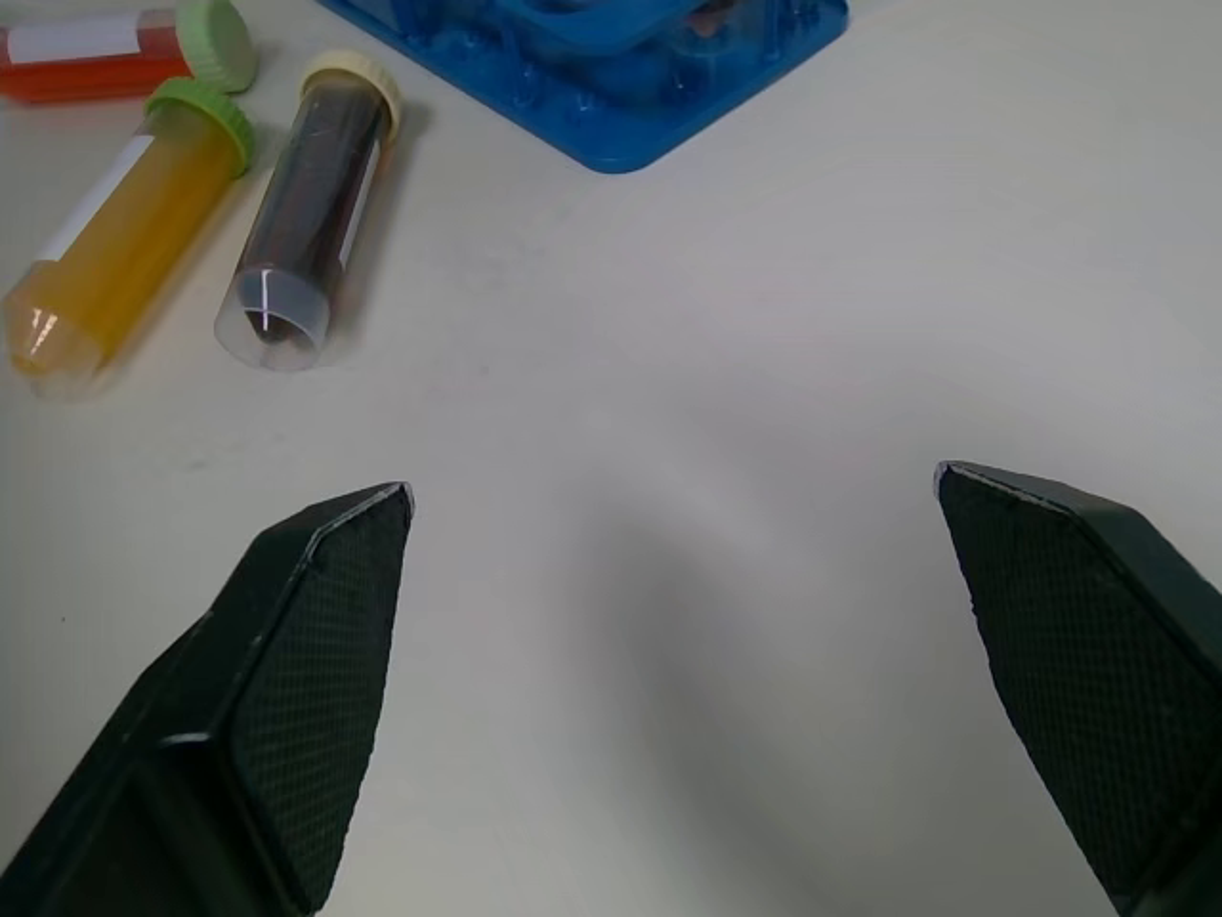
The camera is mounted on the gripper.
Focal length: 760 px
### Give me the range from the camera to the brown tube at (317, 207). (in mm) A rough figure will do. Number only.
225

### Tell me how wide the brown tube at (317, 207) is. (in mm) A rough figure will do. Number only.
29

